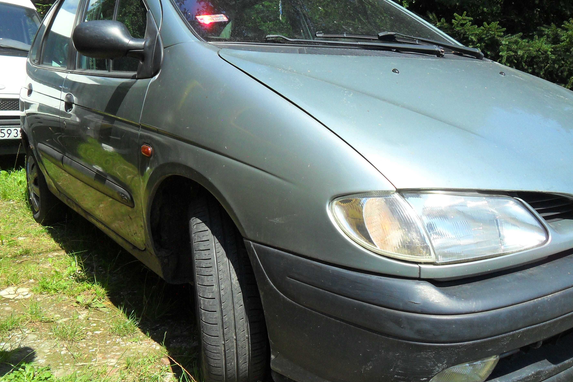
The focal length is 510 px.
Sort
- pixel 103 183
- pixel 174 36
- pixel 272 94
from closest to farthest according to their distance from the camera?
pixel 272 94 → pixel 174 36 → pixel 103 183

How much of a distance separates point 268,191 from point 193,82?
0.53 meters

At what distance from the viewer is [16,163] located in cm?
557

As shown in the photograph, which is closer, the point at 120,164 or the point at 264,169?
the point at 264,169

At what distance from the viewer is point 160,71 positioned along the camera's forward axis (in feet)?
5.99

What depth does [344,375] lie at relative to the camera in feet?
4.32

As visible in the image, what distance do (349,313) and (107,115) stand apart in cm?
139

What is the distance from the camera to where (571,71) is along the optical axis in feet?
16.1

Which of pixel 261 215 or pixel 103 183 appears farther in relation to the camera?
pixel 103 183

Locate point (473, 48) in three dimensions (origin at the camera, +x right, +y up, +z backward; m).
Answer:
(0.91, 0.69, -2.47)

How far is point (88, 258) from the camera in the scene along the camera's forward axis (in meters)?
3.08

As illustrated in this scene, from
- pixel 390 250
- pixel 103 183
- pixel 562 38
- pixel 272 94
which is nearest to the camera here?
pixel 390 250

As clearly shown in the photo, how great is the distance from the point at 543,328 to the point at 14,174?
5.01 m

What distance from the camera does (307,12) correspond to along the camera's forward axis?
2241 mm

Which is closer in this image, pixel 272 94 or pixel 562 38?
pixel 272 94

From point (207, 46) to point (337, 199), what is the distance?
81 cm

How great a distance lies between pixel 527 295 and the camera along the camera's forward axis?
4.06 ft

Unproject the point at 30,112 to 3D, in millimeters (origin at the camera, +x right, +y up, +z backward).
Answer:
(-1620, 495, -3248)

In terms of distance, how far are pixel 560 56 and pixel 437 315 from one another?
15.1ft

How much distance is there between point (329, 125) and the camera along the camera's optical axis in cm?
135

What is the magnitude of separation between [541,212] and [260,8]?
1341mm

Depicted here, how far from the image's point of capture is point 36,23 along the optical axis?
20.8 feet

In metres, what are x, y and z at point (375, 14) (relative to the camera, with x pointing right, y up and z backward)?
(0.44, 0.87, -2.49)
